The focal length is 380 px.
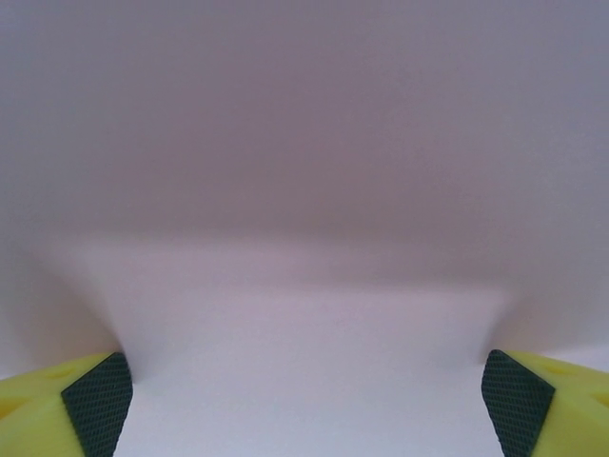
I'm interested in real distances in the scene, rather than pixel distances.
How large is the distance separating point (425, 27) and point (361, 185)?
0.029 m

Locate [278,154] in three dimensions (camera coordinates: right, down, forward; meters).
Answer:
(-0.004, -0.014, 0.071)

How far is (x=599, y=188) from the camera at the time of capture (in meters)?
0.076

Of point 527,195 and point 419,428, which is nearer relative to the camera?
point 527,195

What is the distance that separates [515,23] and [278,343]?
0.081 metres

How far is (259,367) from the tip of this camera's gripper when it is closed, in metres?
0.012

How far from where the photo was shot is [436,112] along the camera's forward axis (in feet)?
0.223

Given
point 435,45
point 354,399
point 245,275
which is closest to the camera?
point 435,45

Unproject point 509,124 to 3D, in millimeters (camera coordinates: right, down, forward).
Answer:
(39, -20, 69)

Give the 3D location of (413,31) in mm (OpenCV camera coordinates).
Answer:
(19, -33, 62)

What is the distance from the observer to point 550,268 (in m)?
0.085

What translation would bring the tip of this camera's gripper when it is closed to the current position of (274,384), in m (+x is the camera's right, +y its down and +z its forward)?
(-0.008, 0.006, 0.007)

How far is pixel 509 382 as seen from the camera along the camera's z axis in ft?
0.267

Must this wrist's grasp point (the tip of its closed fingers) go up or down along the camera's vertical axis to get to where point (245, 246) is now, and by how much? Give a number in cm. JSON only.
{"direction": "up", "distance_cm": 3.2}

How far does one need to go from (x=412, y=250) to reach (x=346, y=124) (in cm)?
3.2

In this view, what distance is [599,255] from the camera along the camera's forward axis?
0.084m

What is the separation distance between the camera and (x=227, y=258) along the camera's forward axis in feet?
0.265

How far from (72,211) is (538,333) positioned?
112 mm

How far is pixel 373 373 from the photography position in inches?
3.89

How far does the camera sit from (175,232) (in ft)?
0.254

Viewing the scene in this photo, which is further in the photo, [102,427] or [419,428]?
[419,428]

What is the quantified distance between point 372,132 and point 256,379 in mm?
69

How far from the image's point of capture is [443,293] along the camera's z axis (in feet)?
0.286

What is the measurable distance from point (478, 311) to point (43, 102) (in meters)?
0.101

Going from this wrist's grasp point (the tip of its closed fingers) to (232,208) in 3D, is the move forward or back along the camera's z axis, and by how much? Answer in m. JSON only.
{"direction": "back", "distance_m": 0.017}

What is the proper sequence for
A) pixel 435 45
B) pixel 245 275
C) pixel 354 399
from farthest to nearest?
pixel 354 399 > pixel 245 275 > pixel 435 45

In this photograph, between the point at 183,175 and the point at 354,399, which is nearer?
the point at 183,175
